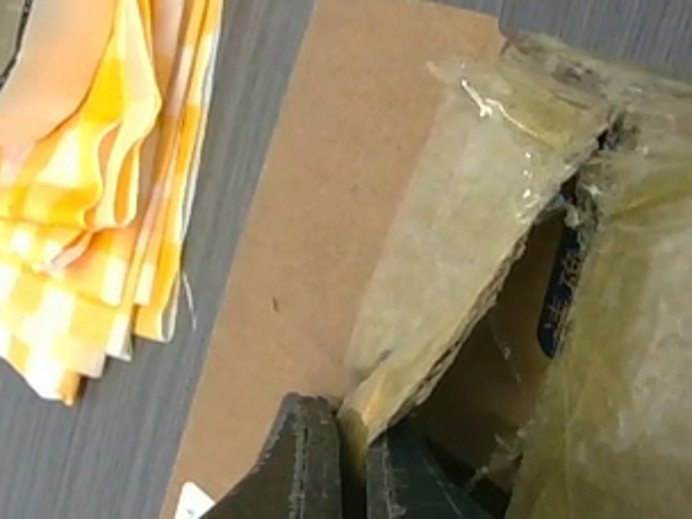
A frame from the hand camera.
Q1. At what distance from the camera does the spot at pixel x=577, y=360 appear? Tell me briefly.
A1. Approximately 11.5 centimeters.

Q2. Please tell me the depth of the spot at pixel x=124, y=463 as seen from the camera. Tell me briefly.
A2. Roughly 34.9 centimeters.

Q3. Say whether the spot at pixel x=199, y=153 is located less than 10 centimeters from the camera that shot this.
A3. no

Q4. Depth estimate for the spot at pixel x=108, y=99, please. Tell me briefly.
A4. 35.1 centimeters.

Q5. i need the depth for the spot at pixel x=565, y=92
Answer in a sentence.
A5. It's 11.8 centimeters away.

